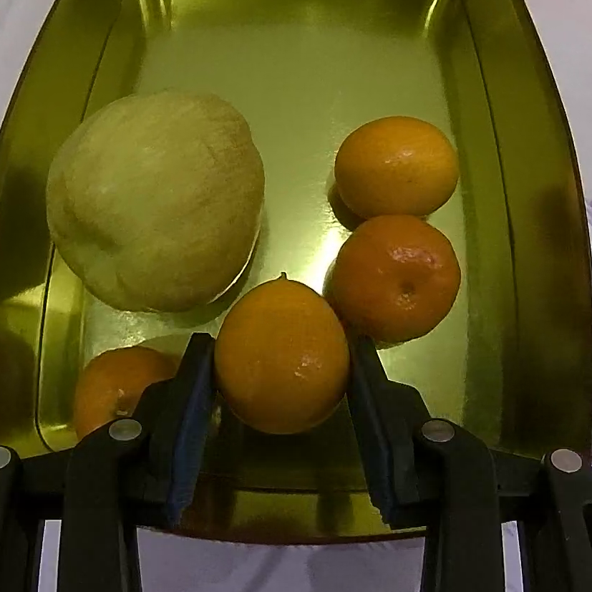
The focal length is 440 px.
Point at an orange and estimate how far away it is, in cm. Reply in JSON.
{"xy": [281, 364], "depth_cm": 9.7}
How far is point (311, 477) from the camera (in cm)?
12.6
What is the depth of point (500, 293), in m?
0.14
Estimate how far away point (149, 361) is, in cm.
11.2
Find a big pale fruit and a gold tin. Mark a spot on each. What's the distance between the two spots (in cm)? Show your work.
Big pale fruit: at (156, 200), depth ≈ 9.5 cm
Gold tin: at (528, 49), depth ≈ 12.7 cm
Gap across the image ≈ 12.8 cm
Depth gap = 12.7 − 9.5 = 3.2 cm
Total distance = √(gap across the image² + depth gap²) = √(12.8² + 3.2²) = 13.2 cm
